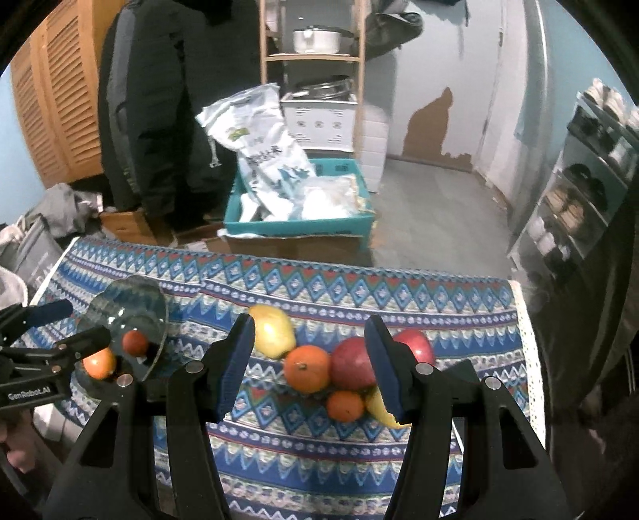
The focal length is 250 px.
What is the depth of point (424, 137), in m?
1.36
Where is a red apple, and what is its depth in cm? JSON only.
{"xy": [354, 364], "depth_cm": 26.7}
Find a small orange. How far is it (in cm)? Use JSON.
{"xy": [345, 405], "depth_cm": 25.6}
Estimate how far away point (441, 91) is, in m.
1.09
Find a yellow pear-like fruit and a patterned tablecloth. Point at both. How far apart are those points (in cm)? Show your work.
Yellow pear-like fruit: pixel (273, 330), depth ≈ 30.5 cm
Patterned tablecloth: pixel (359, 460), depth ≈ 22.9 cm
Gap in the image plane ≈ 19.6 cm
Depth gap = 30.5 − 22.9 = 7.6 cm
Distance = √(gap in the image plane² + depth gap²) = √(19.6² + 7.6²) = 21.0 cm
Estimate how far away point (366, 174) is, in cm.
114.5
